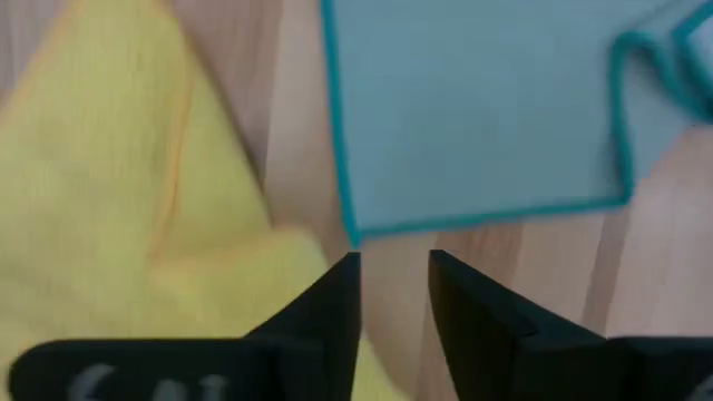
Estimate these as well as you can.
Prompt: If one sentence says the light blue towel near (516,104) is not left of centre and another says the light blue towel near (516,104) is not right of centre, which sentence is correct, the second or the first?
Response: The first.

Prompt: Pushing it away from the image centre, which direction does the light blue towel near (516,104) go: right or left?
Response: Right.

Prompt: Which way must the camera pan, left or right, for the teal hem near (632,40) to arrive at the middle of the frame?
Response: Right.

